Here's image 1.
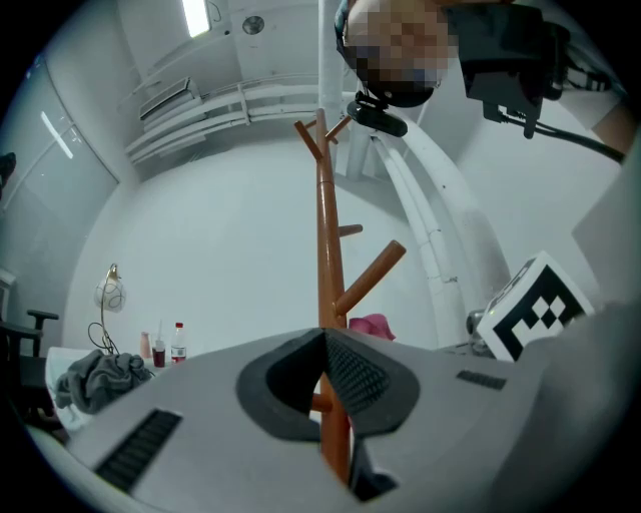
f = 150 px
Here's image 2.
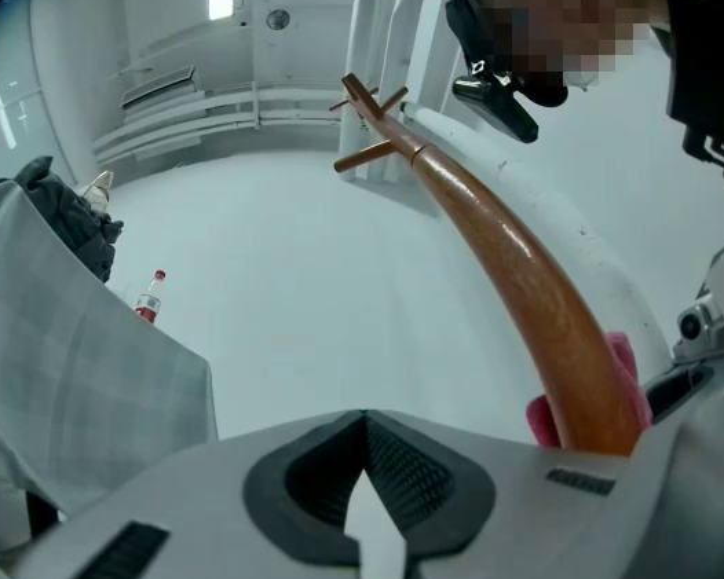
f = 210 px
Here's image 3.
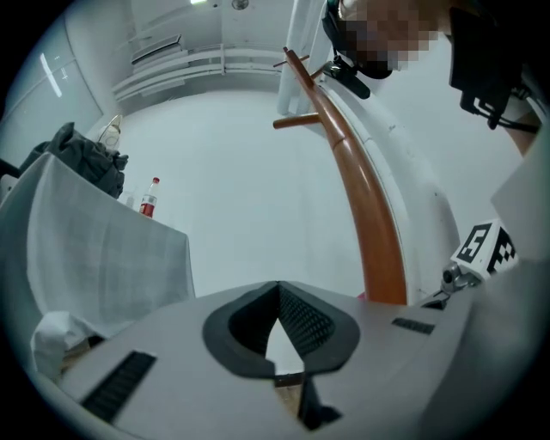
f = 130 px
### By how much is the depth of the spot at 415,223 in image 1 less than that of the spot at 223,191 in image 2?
17.2 in

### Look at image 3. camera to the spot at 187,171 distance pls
Approximately 21.7 in

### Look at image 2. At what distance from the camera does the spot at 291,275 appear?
Approximately 24.5 in

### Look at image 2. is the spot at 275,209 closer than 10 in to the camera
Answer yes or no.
No

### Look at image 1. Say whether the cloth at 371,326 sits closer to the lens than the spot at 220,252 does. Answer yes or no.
Yes

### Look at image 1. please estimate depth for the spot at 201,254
Approximately 25.1 in

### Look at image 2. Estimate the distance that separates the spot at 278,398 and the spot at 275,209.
Approximately 29.5 in

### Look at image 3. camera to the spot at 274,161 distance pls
Approximately 26.9 in

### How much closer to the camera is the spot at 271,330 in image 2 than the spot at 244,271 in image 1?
5.1 in

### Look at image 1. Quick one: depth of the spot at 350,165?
Approximately 35.1 in

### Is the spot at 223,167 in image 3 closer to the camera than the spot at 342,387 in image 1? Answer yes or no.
No

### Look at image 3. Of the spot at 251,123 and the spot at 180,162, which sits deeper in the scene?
The spot at 251,123

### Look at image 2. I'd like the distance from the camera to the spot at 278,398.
Approximately 16.0 in

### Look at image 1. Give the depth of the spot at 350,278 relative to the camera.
Approximately 26.4 in

